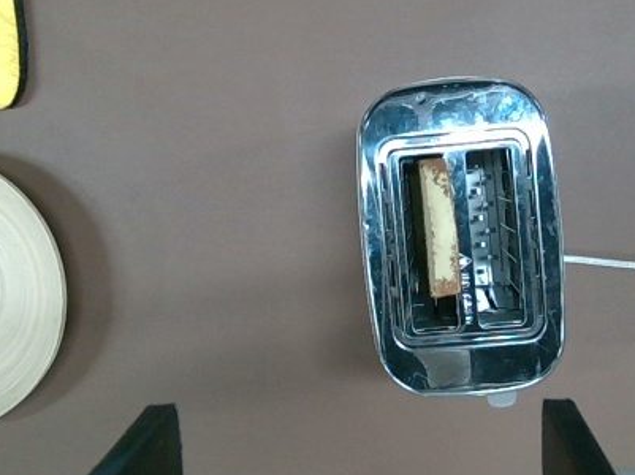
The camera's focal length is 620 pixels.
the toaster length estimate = 25 cm.
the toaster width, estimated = 15 cm.
